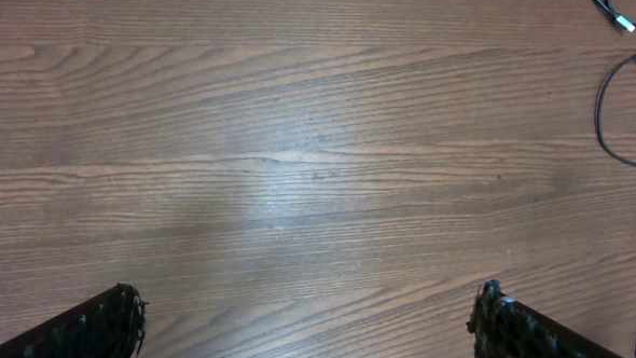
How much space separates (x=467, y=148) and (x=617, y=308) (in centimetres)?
30.1

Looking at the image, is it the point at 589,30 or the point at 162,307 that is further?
the point at 589,30

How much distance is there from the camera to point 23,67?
340 millimetres

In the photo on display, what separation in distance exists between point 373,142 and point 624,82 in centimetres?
39.0

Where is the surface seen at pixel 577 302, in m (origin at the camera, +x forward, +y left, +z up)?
(0.455, -0.337, -0.160)

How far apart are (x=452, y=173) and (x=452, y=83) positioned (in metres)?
0.112

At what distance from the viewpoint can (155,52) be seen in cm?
36.8

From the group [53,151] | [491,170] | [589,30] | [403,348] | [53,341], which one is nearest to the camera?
[53,341]

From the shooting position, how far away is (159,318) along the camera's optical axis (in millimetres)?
349

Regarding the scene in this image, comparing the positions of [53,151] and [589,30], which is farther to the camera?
[589,30]

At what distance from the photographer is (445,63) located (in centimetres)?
44.1

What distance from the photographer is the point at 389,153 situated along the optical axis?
0.415 m

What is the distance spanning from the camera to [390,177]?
41.3cm

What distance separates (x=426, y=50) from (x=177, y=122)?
1.010 ft

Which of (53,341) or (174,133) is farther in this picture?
(174,133)

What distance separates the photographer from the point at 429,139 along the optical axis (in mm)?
428

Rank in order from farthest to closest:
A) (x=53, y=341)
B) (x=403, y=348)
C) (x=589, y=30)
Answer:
1. (x=589, y=30)
2. (x=403, y=348)
3. (x=53, y=341)

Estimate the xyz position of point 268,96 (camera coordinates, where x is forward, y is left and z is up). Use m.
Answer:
(0.390, 0.055, 0.092)

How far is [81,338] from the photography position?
0.236ft

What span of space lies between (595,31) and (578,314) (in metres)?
0.388

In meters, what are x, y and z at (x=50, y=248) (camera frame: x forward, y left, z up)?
(0.332, 0.261, -0.068)

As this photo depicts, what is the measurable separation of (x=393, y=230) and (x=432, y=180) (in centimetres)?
7.8

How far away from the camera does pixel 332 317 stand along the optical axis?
0.386 meters
